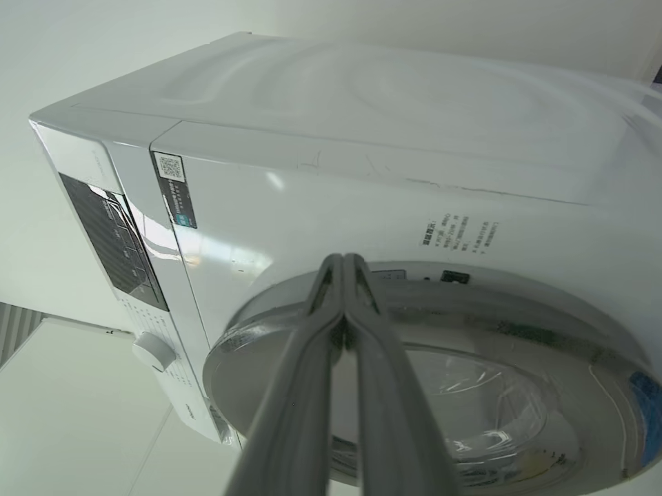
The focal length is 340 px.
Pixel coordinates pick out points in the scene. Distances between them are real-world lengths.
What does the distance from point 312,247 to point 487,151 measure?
0.157m

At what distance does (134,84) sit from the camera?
1.135 ft

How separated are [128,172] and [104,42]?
75.3cm

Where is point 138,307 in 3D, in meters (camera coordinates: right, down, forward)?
(-0.212, 0.066, 0.380)

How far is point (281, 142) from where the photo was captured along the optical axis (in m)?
0.251

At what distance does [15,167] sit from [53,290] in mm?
644

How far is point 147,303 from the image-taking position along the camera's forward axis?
0.370m

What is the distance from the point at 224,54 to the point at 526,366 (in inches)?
20.55

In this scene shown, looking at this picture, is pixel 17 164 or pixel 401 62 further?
pixel 17 164

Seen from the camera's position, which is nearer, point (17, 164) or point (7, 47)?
point (7, 47)

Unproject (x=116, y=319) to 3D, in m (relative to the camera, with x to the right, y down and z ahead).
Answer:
(-0.935, 0.311, 1.500)

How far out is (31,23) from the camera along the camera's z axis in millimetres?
763

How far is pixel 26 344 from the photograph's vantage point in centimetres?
150.8

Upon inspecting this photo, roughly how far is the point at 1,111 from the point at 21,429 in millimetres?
1129

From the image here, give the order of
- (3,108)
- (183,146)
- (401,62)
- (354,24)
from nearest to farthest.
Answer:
1. (183,146)
2. (401,62)
3. (354,24)
4. (3,108)

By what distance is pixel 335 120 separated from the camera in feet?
0.965

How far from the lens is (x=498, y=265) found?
0.248m

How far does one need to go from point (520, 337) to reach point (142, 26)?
36.34 inches

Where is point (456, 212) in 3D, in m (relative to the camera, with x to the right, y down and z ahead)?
(0.084, -0.024, 0.227)

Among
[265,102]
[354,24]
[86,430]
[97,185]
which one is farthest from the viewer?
[86,430]

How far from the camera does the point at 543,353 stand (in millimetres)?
228

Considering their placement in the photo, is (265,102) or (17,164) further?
(17,164)

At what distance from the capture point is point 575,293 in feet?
0.827
